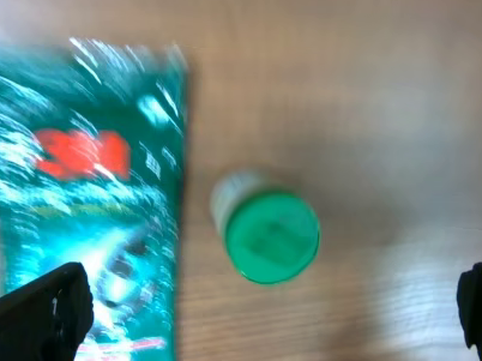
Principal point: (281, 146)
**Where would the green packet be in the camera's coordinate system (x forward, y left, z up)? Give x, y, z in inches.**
(11.8, 6.2, 1.1)

